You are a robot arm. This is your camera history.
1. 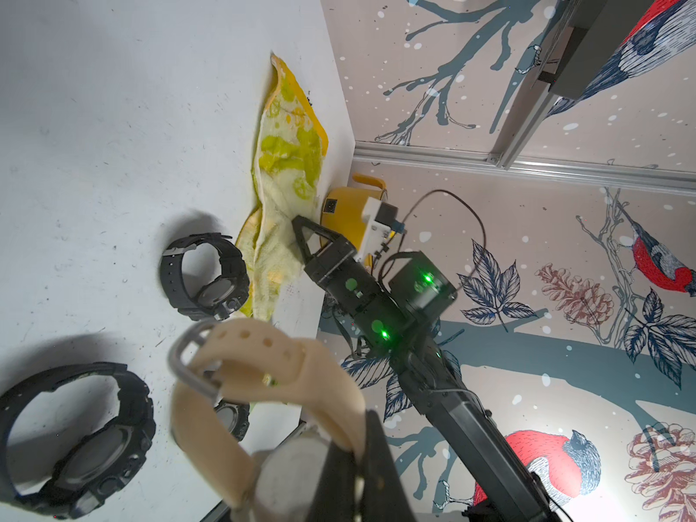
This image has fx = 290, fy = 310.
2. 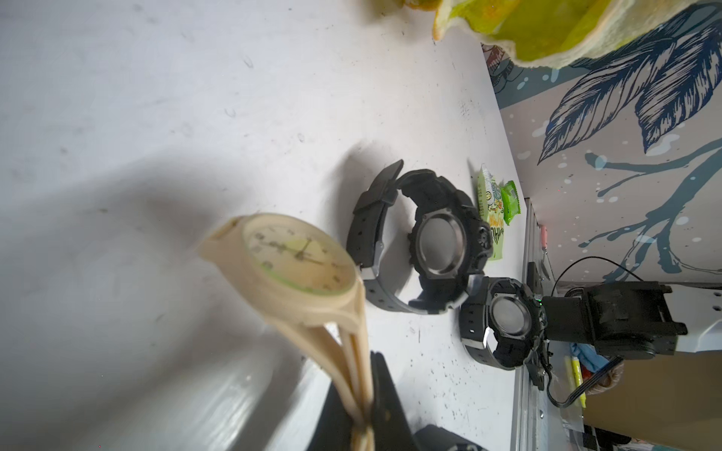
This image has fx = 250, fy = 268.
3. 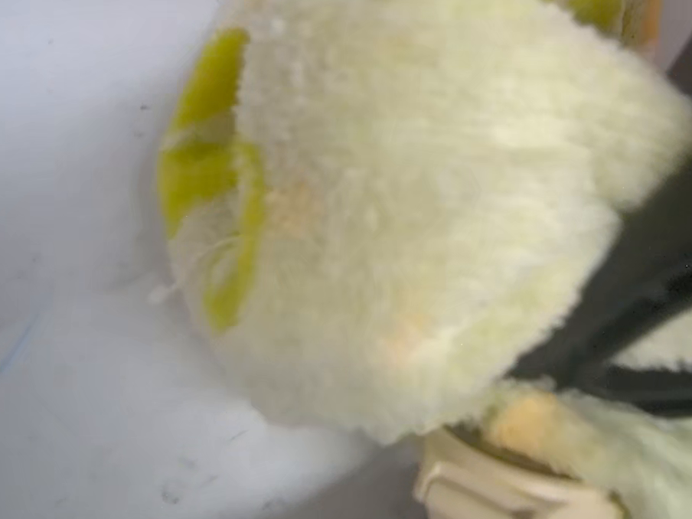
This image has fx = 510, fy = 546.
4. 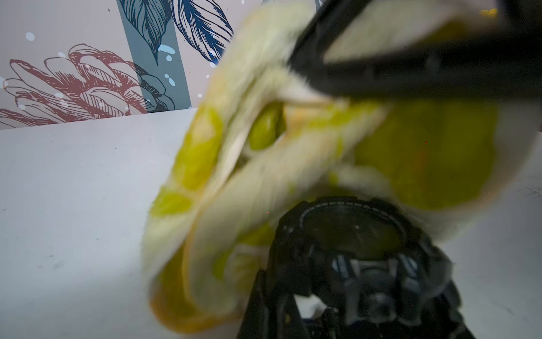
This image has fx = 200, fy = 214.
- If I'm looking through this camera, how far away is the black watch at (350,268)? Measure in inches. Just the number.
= 2.8
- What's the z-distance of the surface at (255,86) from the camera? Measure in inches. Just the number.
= 3.3
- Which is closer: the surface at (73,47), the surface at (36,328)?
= surface at (36,328)
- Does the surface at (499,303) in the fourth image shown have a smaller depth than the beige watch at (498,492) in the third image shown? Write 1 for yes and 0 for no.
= 0
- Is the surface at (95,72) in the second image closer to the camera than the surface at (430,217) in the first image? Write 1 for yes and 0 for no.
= 1
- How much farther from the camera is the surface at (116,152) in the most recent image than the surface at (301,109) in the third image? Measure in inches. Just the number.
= 7.6
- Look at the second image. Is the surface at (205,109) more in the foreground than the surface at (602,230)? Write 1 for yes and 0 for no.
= 1
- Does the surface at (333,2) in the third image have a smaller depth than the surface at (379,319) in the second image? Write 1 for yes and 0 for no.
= 1
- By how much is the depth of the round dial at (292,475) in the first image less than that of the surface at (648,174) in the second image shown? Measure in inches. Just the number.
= 15.5
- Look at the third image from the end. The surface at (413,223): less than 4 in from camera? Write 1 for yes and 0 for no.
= 0
